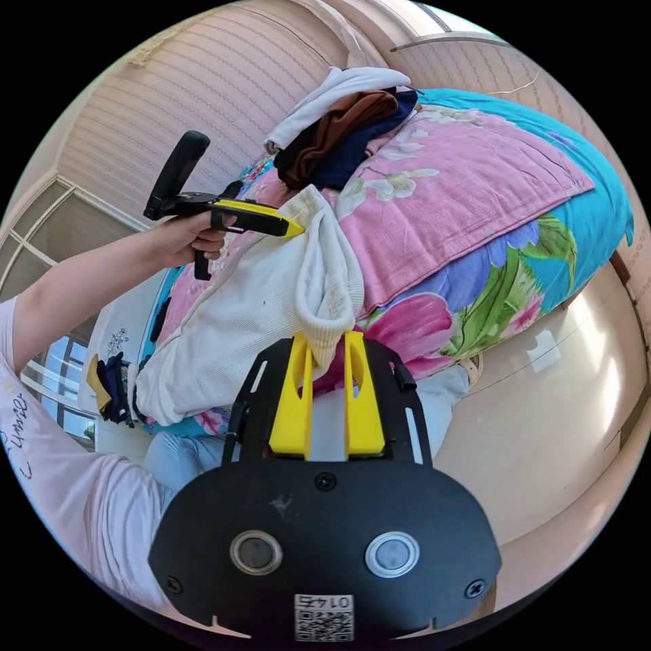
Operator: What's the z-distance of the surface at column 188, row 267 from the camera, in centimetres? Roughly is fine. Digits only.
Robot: 88
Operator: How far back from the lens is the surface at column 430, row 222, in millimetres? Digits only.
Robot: 168
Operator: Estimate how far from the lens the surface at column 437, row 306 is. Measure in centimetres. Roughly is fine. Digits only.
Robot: 17
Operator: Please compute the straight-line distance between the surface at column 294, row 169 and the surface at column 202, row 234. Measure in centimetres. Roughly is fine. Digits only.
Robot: 24
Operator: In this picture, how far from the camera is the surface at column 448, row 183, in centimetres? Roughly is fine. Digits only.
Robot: 16
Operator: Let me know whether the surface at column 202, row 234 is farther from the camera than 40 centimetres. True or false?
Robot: False
